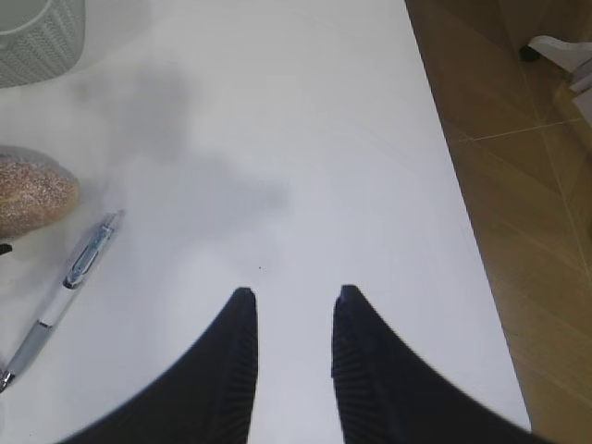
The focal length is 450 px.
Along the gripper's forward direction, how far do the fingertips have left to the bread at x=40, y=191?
20.4 cm
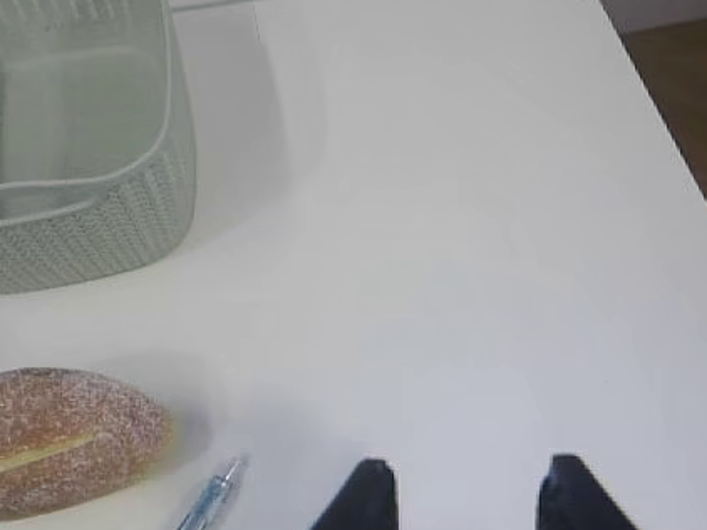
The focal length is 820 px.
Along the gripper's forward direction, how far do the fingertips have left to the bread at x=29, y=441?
19.6 cm
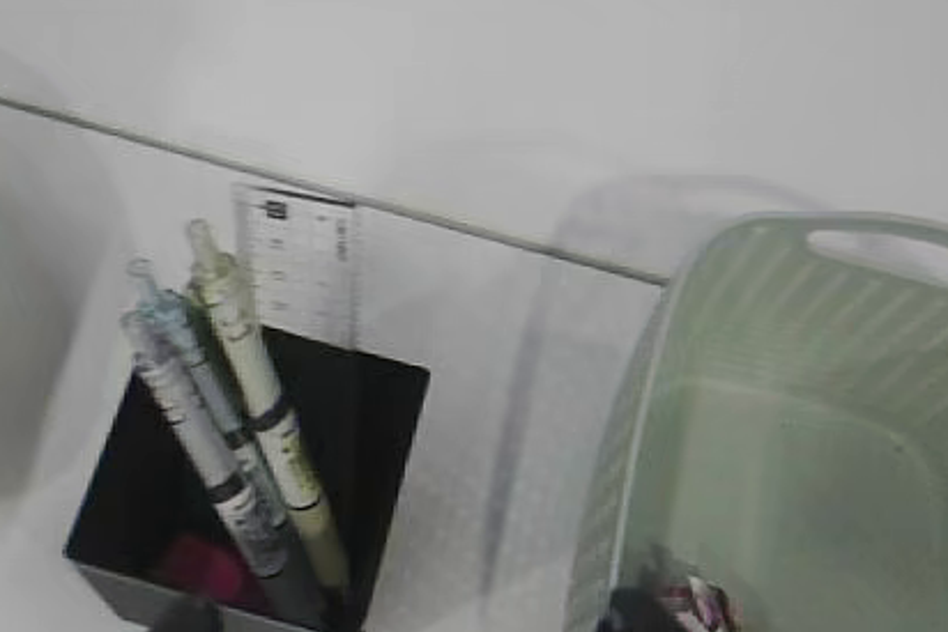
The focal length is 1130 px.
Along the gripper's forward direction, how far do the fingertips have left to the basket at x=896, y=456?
25.7 cm
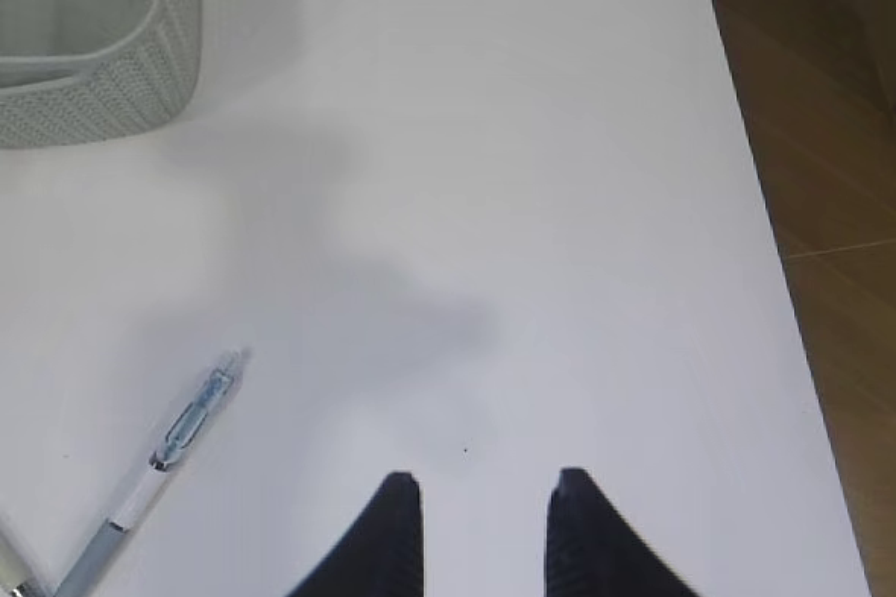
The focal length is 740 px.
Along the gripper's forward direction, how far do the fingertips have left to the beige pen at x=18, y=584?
16.7 cm
